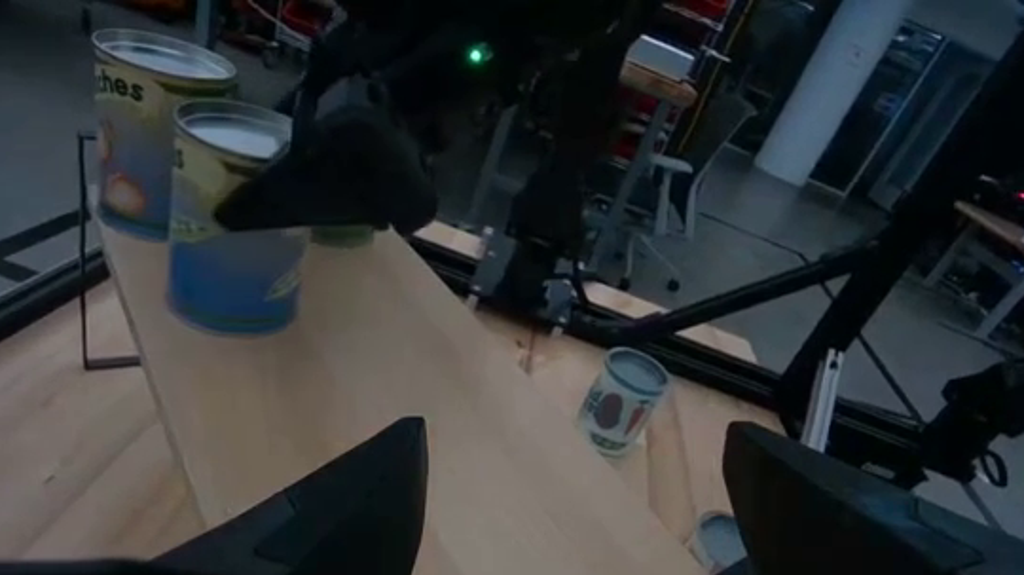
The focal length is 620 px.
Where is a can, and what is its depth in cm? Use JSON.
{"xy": [156, 73], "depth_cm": 30.5}
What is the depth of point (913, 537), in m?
0.07
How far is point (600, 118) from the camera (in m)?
0.59
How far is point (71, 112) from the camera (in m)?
2.67
